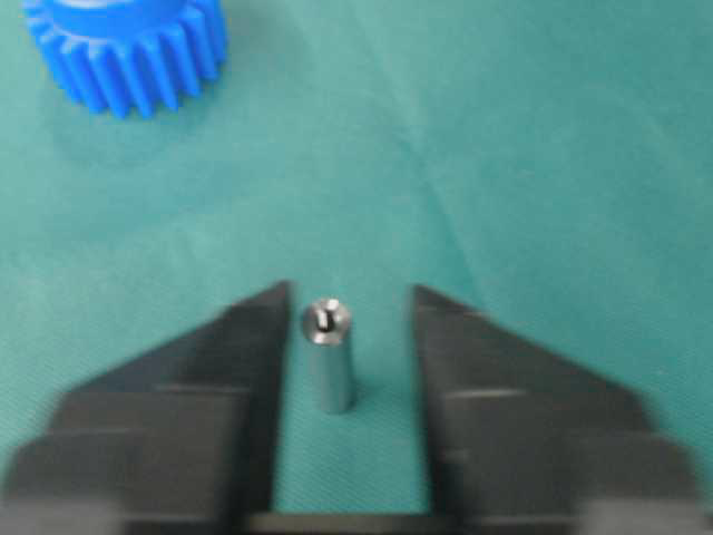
Say the depth of the spot at [369, 308]. In cm, please. Number only.
21.7
Between the gear at [124, 46] and the shaft at [329, 354], what's the distance (cm)? Number only.
13.5
ok so the shaft at [329, 354] and the gear at [124, 46], which one is further away from the camera in this shot
gear
